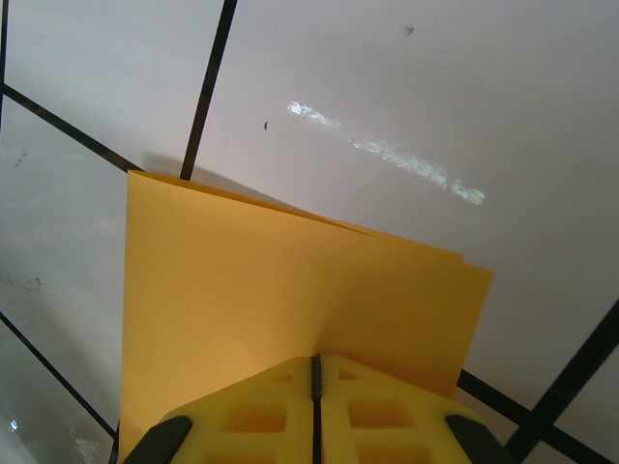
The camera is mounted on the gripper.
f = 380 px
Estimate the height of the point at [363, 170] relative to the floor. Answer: Measured up from the floor, the point at [363, 170] is at 0.0 centimetres.
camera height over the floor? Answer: The lens's height over the floor is 7.8 centimetres.
